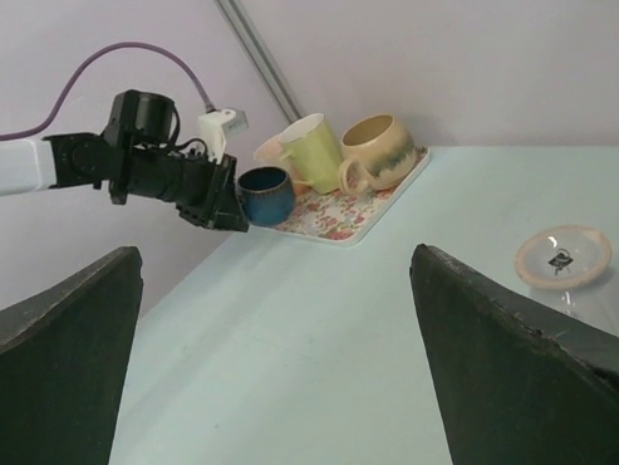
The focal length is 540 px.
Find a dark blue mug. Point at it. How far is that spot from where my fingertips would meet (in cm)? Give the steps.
Where the fingertips would meet: at (276, 256), depth ≈ 14.9 cm
Dark blue mug: at (264, 185), depth ≈ 81.0 cm
Forward = object depth - fingertip depth = 81.0 - 14.9 = 66.1 cm
Right of the fingertips ≈ -2.0 cm
Down from the fingertips ≈ -3.1 cm
Distance = √(forward² + right² + down²) = √(66.1² + (-2.0)² + (-3.1)²) = 66.2 cm
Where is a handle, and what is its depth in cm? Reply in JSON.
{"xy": [364, 182], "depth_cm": 77.8}
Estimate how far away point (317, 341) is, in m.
0.604
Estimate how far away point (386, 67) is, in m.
0.804
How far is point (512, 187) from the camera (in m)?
0.642
